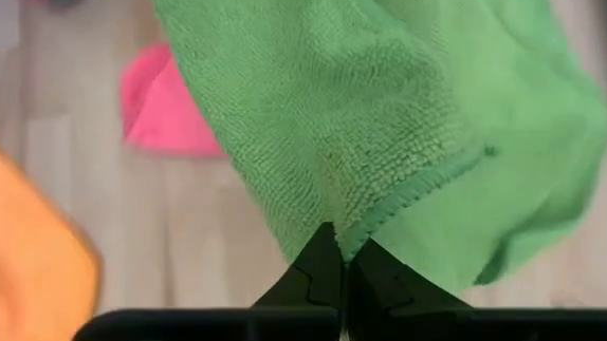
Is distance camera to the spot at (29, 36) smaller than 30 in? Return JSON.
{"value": true}
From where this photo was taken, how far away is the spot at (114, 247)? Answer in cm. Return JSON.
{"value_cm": 29.7}
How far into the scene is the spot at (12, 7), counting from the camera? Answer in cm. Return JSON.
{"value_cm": 34.3}
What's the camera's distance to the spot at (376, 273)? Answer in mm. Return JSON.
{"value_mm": 71}
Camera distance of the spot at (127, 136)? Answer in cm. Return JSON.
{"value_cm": 30.4}
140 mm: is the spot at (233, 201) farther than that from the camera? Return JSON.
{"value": true}
